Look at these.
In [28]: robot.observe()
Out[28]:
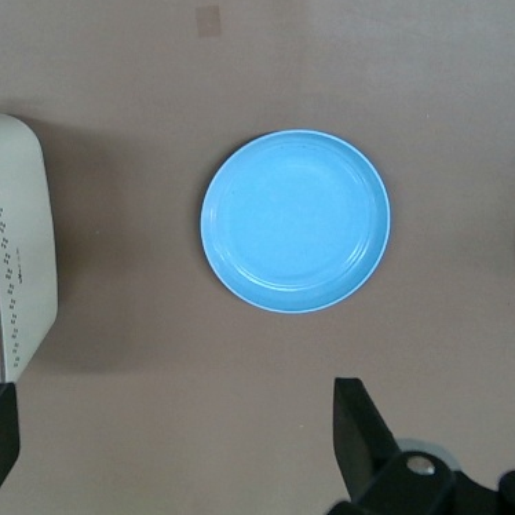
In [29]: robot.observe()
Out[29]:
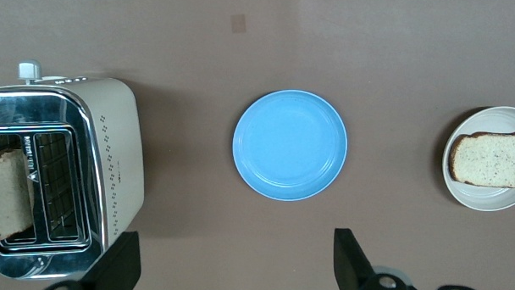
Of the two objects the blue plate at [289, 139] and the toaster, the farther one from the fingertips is the blue plate.
